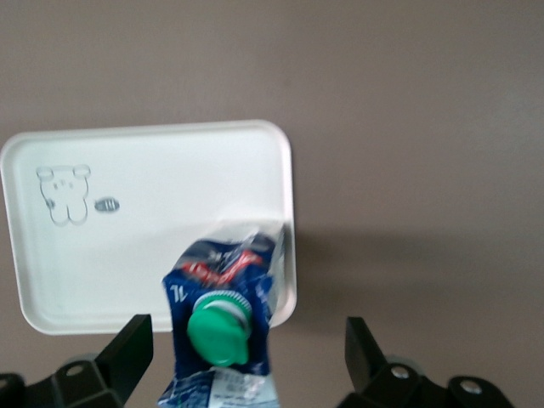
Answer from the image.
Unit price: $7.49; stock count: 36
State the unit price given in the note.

The unit price is $7.49.

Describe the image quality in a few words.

Dim and slightly blurry

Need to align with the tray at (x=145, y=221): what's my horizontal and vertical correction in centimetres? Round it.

Left by 13 centimetres, up by 2 centimetres.

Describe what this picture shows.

A blue package with a green cap lies over the edge of a white rectangular tray on a plain brownish-grey surface, with two black gripper fingers at the bottom.

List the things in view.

White tray, blue package with green cap, gripper fingers

